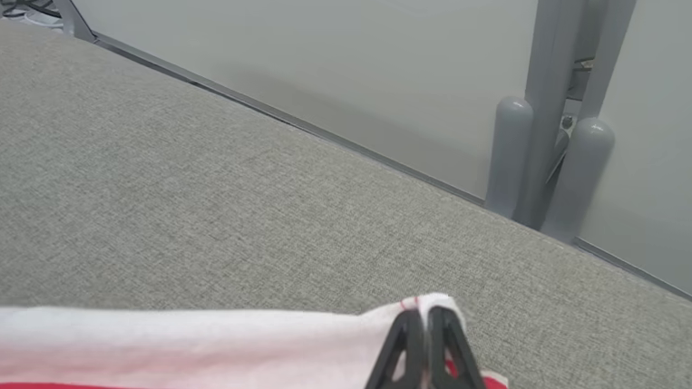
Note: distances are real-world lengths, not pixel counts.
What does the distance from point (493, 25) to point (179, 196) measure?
0.964 ft

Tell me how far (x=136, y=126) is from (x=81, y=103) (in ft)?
0.168

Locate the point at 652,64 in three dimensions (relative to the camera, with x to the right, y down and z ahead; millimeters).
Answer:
(227, -99, 323)

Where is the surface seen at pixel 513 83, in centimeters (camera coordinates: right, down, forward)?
(15.1, -10.0, 41.2)

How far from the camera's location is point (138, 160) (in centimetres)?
27.5

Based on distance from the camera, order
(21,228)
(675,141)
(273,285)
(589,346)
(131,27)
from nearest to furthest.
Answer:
(589,346)
(273,285)
(21,228)
(675,141)
(131,27)

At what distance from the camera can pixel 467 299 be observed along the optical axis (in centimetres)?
16.8

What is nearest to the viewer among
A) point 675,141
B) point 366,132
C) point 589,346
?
point 589,346

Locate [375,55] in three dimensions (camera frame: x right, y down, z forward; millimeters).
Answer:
(33, -145, 515)

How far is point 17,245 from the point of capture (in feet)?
0.775

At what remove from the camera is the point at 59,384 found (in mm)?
148

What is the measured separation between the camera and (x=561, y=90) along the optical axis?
1.256 ft

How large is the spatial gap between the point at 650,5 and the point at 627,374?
0.920 feet

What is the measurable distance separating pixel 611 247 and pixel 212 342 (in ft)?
1.414

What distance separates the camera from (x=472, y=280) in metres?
0.176

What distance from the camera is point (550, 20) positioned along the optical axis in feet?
1.168

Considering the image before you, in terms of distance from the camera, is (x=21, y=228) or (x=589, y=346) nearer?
(x=589, y=346)

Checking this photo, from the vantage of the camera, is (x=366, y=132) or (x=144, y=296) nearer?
(x=144, y=296)

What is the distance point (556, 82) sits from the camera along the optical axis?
1.249 ft

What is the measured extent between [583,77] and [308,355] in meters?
0.346

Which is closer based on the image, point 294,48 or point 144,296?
point 144,296

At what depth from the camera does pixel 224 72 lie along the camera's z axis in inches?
29.70

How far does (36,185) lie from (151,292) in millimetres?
116
